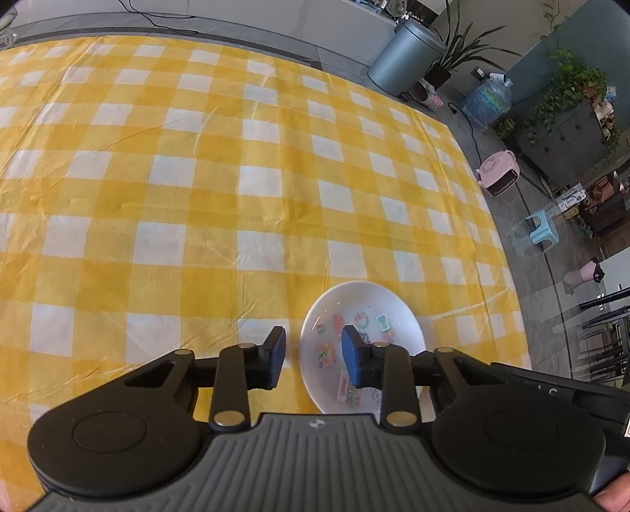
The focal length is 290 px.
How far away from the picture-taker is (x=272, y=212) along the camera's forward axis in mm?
204

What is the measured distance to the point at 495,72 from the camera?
5.112 ft

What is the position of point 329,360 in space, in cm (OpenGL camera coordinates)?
(0.9, -6.1, -17.7)

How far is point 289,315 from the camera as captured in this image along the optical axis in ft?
0.591

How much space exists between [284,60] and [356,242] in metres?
0.256

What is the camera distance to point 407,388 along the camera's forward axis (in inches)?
2.87

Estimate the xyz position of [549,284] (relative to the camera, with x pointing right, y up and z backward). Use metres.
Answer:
(1.478, -0.135, -1.427)

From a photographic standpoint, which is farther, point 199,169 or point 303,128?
point 303,128

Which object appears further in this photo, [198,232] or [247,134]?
[247,134]

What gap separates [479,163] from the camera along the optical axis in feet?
4.978

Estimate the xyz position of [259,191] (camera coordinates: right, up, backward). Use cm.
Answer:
(-4.1, 5.2, -20.6)

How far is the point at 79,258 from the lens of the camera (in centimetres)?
13.1

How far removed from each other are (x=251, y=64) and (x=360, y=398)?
1.112 ft

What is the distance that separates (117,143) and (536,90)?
283.7 cm

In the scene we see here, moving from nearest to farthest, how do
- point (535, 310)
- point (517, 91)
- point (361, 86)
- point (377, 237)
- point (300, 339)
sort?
1. point (300, 339)
2. point (377, 237)
3. point (361, 86)
4. point (535, 310)
5. point (517, 91)

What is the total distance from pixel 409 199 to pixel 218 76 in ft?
0.763

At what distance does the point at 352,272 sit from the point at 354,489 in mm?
179

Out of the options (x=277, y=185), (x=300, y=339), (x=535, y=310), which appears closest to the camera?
(x=300, y=339)

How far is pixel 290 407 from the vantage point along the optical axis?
156mm

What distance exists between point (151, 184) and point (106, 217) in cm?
3.9

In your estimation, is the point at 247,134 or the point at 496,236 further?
the point at 496,236

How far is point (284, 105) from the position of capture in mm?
260

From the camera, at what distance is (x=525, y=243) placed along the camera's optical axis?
4.652 feet
